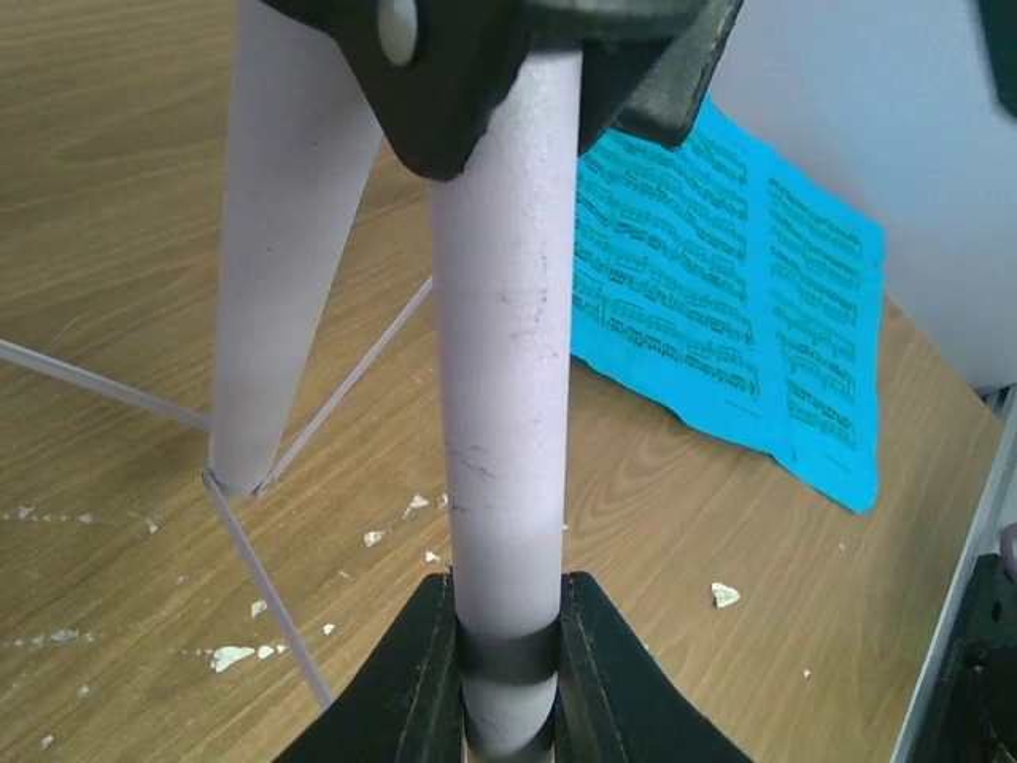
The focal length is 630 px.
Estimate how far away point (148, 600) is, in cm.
21.6
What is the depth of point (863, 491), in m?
0.391
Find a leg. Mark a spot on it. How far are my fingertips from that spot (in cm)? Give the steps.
Where the fingertips would meet: pixel (511, 611), depth ≈ 9.5 cm
Leg: pixel (506, 213), depth ≈ 5.6 cm
Ahead = object depth - fingertip depth = 5.6 - 9.5 = -3.9 cm
Right of the fingertips ≈ -0.1 cm
Down from the fingertips ≈ -5.0 cm
Total distance = sqrt(ahead^2 + right^2 + down^2) = sqrt((-3.9)^2 + (-0.1)^2 + (-5.0)^2) = 6.3 cm
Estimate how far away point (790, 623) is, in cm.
32.7
